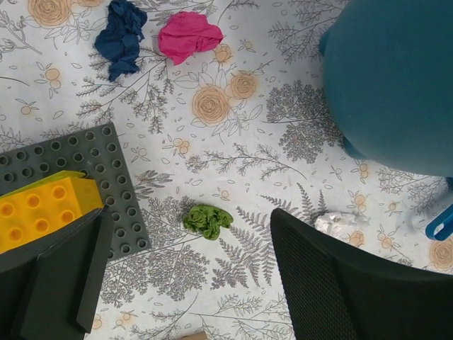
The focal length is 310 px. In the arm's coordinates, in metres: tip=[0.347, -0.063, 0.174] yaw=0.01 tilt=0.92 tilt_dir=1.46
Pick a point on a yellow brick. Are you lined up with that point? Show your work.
Yellow brick: pixel (24, 215)
Spot straight below the gripper: (167, 197)
Error right in the image ~ -0.096 m
Error up in the image ~ -0.007 m
Image right, in the arm's axes = (cos(yaw), sin(yaw)) = (cos(0.01), sin(0.01)) = (1.000, 0.010)
Image up, in the arm's axes = (-sin(yaw), cos(yaw)) = (-0.010, 1.000)
Move = error right * image right + error up * image up = -0.096 * (1.000, 0.010) + (-0.007) * (-0.010, 1.000) = (-0.096, -0.008) m
Goal = tip + move = (0.347, -0.063) + (-0.096, -0.008) = (0.251, -0.071) m
Distance to move = sqrt((-0.096)**2 + (-0.008)**2) = 0.096 m
Lined up (within 0.02 m)? 0.096 >= 0.02, so no
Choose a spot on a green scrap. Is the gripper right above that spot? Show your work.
Green scrap: pixel (206, 217)
Spot straight below the gripper: (167, 197)
Error right in the image ~ 0.037 m
Error up in the image ~ -0.019 m
Image right, in the arm's axes = (cos(yaw), sin(yaw)) = (cos(0.01), sin(0.01)) = (1.000, 0.010)
Image up, in the arm's axes = (-sin(yaw), cos(yaw)) = (-0.010, 1.000)
Move = error right * image right + error up * image up = 0.037 * (1.000, 0.010) + (-0.019) * (-0.010, 1.000) = (0.037, -0.019) m
Goal = tip + move = (0.347, -0.063) + (0.037, -0.019) = (0.384, -0.082) m
Distance to move = sqrt(0.037**2 + (-0.019)**2) = 0.042 m
Lined up (within 0.02 m)? 0.042 >= 0.02, so no
